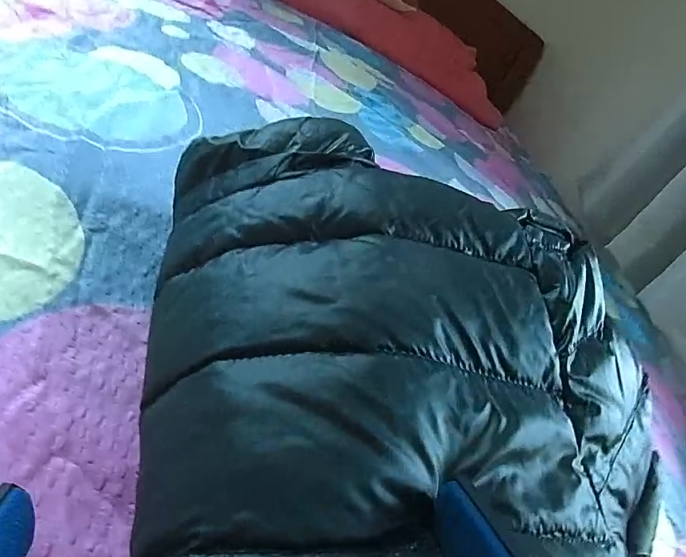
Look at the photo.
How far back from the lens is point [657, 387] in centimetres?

67.0 cm.

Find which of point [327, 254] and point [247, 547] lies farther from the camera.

Point [327, 254].

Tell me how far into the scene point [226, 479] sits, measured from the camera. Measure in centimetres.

9.5 cm.

